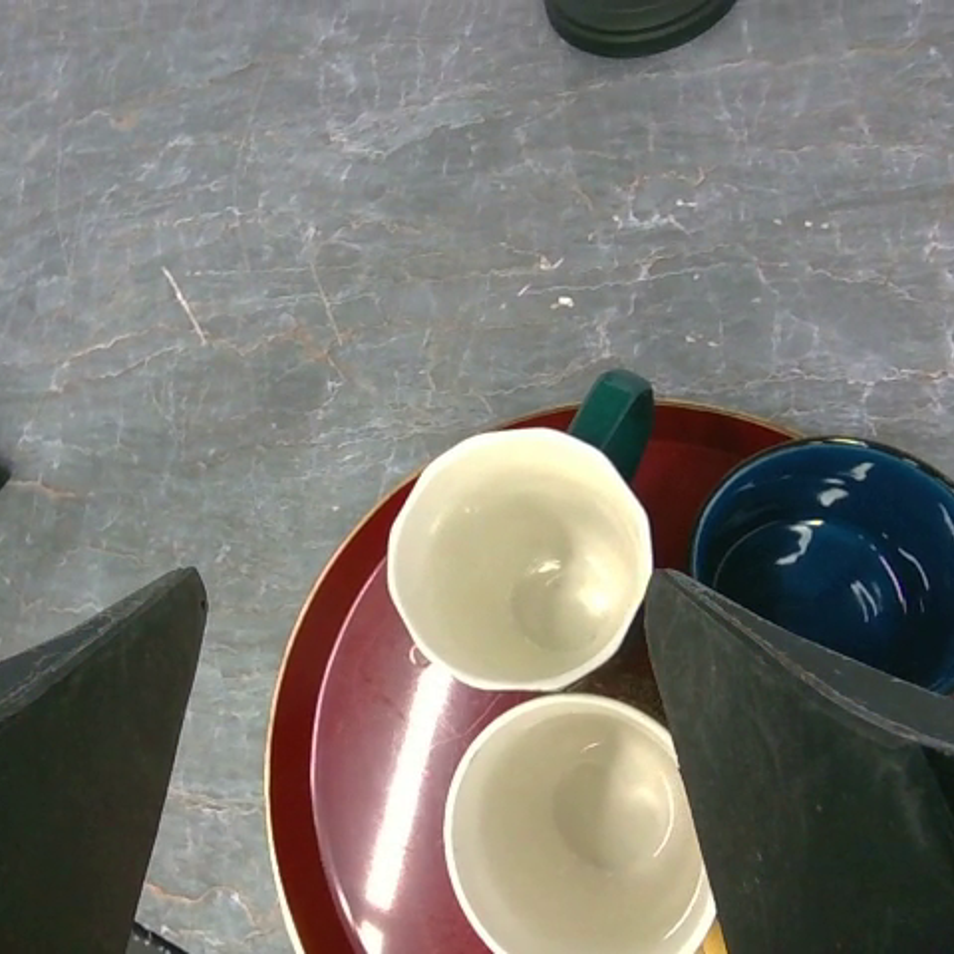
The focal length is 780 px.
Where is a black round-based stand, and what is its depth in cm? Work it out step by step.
Pixel: (607, 28)
Opposite edges: (555, 28), (708, 28)
Apparent span = 708 - 555 = 153 px
Physical span ~ 8.2 cm
Depth = focal length * physical span / apparent span = 780 * 8.2 / 153 = 41.8 cm
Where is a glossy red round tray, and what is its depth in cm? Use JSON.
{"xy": [372, 726], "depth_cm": 35.4}
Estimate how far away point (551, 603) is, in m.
0.337
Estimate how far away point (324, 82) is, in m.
0.484
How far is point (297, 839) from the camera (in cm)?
33.8
